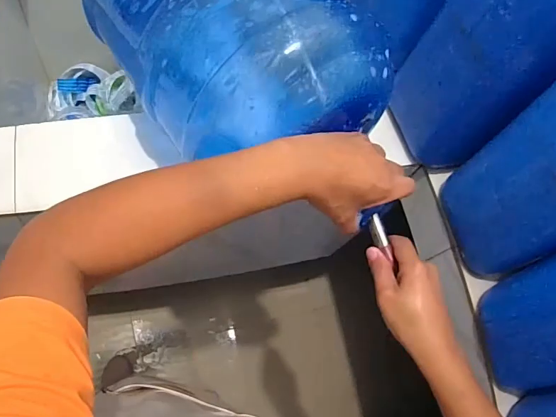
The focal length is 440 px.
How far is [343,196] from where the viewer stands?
371 millimetres

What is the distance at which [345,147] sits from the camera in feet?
1.22

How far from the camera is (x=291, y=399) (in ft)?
4.31

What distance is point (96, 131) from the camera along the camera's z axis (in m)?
0.53

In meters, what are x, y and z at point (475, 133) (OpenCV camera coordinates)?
(0.269, -0.094, 0.542)

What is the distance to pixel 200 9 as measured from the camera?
1.202 ft

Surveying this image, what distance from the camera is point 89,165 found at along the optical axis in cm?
52.5

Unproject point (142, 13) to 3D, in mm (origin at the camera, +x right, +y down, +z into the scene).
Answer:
(-138, -200, 404)

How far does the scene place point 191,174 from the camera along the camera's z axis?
317mm

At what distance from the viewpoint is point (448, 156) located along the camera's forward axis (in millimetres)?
605

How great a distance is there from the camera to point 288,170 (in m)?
0.34

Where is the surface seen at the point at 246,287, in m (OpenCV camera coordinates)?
(-0.103, 0.270, 1.473)
